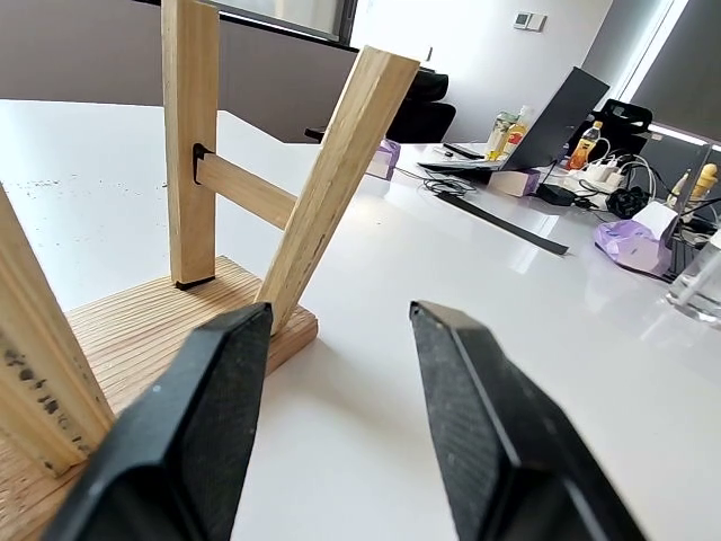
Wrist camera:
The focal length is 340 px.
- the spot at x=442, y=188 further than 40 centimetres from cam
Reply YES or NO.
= YES
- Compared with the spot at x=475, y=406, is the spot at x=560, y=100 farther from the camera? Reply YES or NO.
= YES
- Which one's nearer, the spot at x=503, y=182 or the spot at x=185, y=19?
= spot at x=185, y=19
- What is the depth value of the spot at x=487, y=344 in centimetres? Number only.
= 7.0
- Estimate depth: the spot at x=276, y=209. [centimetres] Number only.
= 20.6
